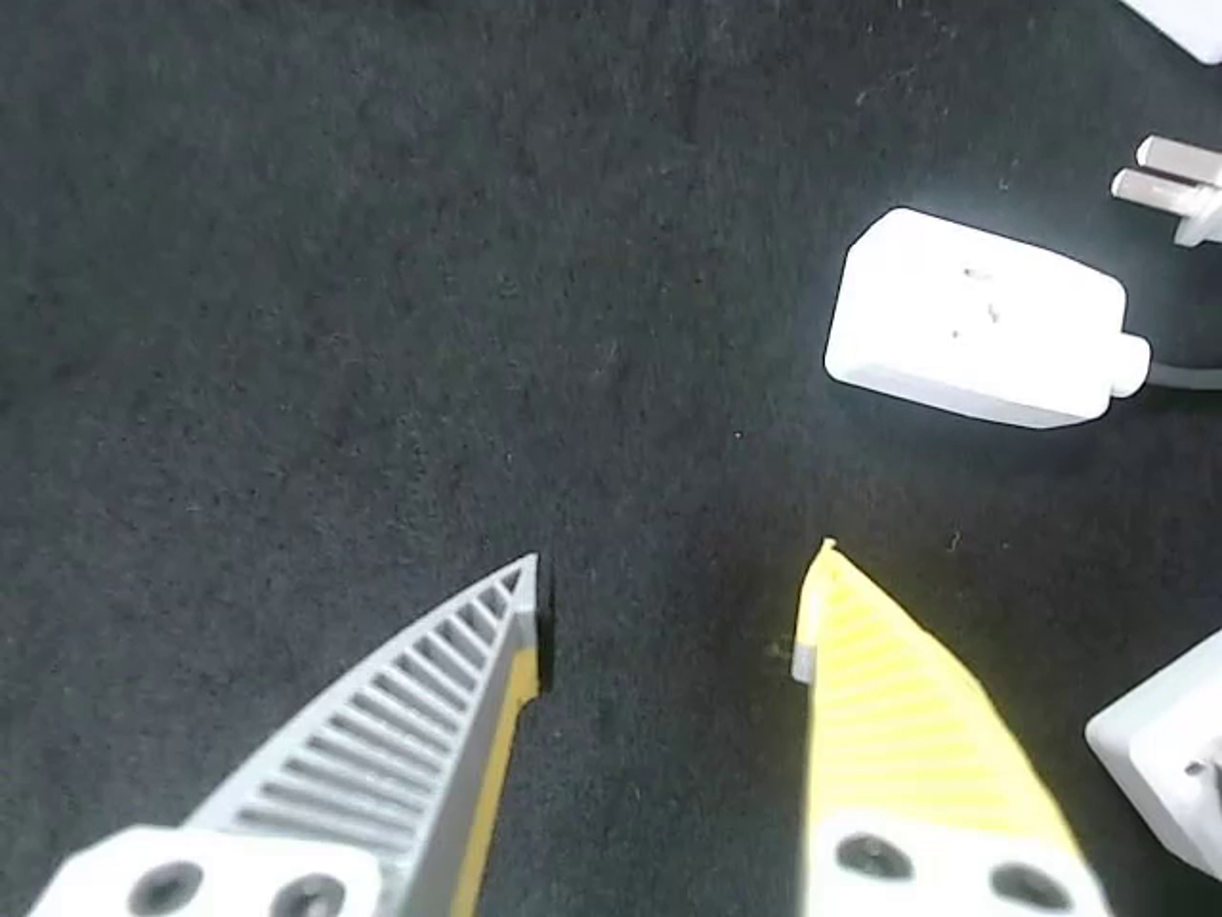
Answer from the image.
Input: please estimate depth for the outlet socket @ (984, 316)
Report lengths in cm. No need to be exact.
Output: Close to 15 cm.
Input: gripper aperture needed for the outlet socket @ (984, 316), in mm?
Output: The outlet socket @ (984, 316): about 33 mm.
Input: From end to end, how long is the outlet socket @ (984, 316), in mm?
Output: About 58 mm.
